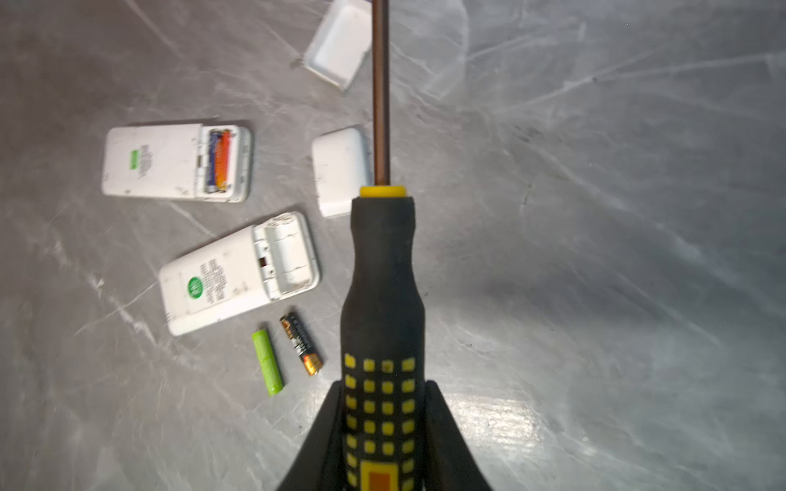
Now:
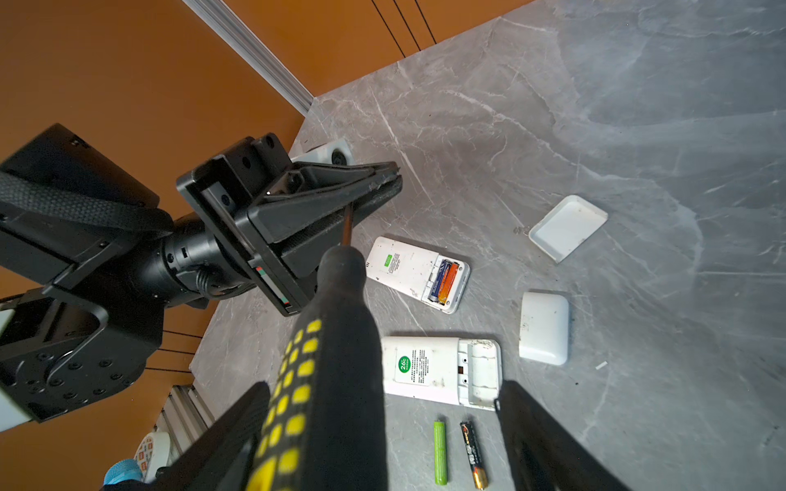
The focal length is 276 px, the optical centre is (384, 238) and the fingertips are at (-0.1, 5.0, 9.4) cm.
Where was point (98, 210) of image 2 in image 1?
out of view
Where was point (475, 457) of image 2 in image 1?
[301, 346]
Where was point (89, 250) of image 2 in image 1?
out of view
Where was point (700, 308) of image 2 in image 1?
[472, 96]
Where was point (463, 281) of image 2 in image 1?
[244, 153]
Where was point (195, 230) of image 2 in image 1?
out of view
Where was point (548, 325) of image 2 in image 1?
[343, 168]
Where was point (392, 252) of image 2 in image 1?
[136, 145]
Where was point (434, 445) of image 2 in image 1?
[259, 358]
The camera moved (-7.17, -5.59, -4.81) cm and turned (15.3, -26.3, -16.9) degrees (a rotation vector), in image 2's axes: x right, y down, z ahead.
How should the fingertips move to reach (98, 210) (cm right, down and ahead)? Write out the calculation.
Match in image 1: out of view, so can't triangulate
Estimated depth ≈ 14.9 cm
Right of the camera = (x − centre x) × depth / focal length = (98 − 384) × 14.9 / 276 = -15.4 cm
Down from the camera = (y − centre y) × depth / focal length = (210 − 238) × 14.9 / 276 = -1.5 cm
Offset = (right, down, depth) − fingertips = (-15.4, -1.5, 14.9) − (-0.1, 5.0, 9.4) = (-15.3, -6.5, 5.5) cm
Between the fingers? no
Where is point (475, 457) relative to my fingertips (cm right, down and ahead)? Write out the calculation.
Match in image 1: (301, 346)
Lens distortion: small
With the camera's turn undone = (301, 346) rotated by (-15.3, 26.3, 16.9) degrees = (385, 419)
Parallax in x = 385 − 475 = -90 px
Pixels from centre = 385 − 384 = 1 px
Depth = (focal length × move right − pixels from centre × move ahead) / parallax = (276 × (-7.17) − 1 × (-4.81)) / (-90) = (-1978.92 − (-4.81)) / (-90) = -1974.11 / (-90) = 21.9 cm
Right of the camera ≈ 7.3 cm
Down from the camera ≈ 16.3 cm
Offset = (right, down, depth) − fingertips = (7.3, 16.3, 21.9) − (-0.1, 5.0, 9.4) = (7.4, 11.3, 12.5) cm
Between the fingers? no
